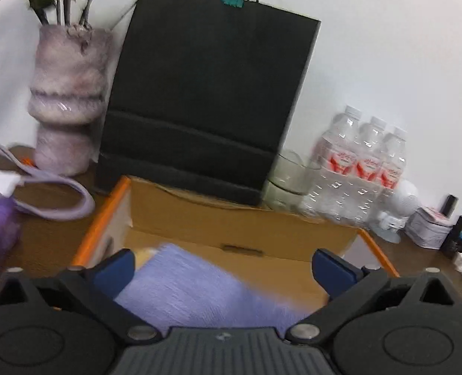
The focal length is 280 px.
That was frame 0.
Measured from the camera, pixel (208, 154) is 39.5 cm away.
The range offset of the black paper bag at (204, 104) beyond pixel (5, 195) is 17.3 cm.
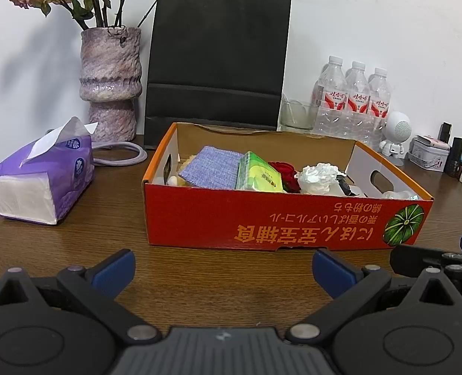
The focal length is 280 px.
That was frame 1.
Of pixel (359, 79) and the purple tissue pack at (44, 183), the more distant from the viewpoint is pixel (359, 79).
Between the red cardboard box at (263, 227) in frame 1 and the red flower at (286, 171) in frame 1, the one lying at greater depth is the red flower.
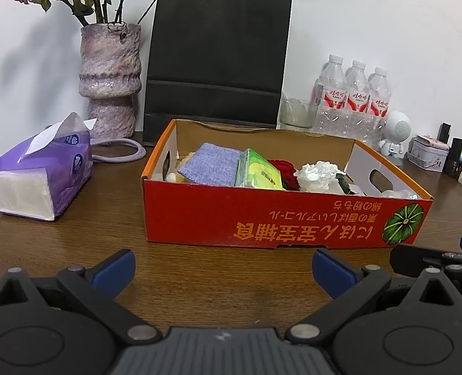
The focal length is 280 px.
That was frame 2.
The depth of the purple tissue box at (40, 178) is 24.6 cm.
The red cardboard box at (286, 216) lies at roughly 26.3 cm from the camera.
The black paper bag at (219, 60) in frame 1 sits 47.8 cm from the camera.
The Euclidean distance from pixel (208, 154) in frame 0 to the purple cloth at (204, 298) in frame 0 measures 23.4 cm.
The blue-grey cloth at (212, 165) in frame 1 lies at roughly 30.6 cm from the camera.
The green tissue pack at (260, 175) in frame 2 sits 28.3 cm from the camera.
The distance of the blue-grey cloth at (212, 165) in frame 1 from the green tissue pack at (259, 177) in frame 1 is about 5.6 cm.
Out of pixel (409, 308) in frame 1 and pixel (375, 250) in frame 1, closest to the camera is pixel (409, 308) in frame 1.
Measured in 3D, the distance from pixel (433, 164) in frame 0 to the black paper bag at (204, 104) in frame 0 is 57.7 cm.
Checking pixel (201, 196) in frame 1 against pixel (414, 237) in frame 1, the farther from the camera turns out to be pixel (414, 237) in frame 1.
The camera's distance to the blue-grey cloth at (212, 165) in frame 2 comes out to 29.5 cm.
